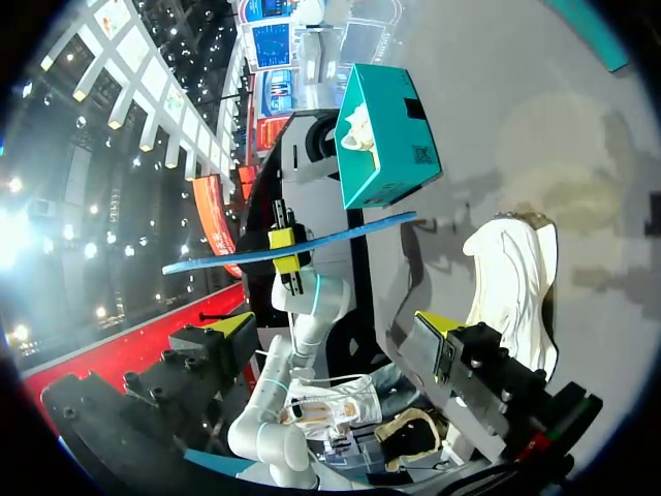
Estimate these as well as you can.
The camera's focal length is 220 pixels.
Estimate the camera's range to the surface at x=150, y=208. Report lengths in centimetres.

424 cm

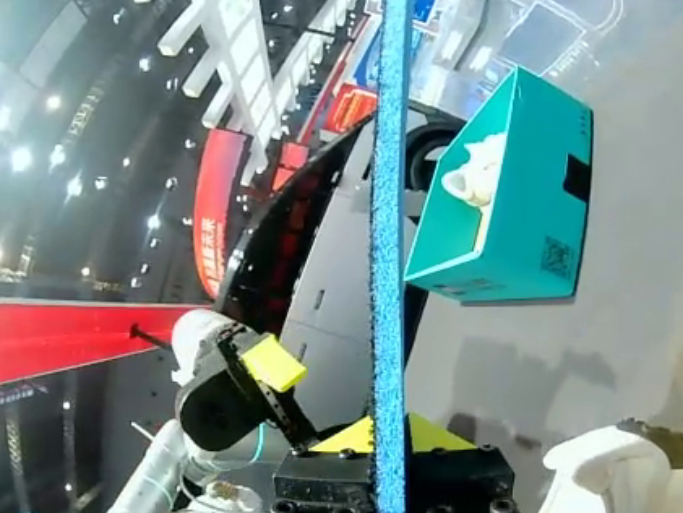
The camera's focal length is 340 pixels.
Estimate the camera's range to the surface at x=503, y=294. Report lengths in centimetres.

47 cm

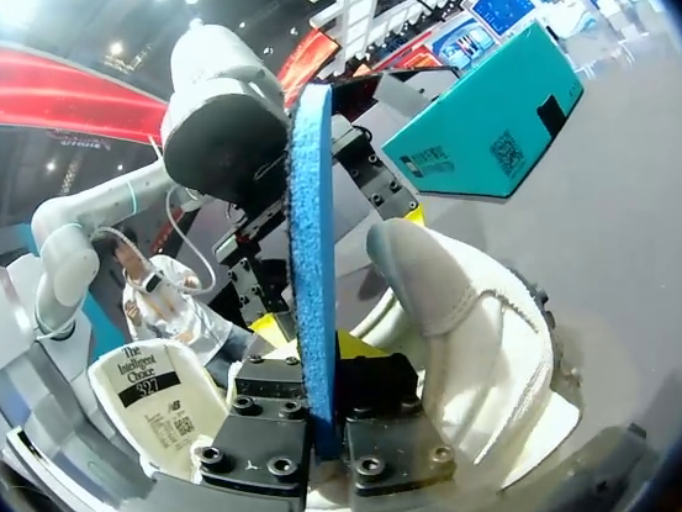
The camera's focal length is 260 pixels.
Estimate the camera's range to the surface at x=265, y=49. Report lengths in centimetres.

470 cm

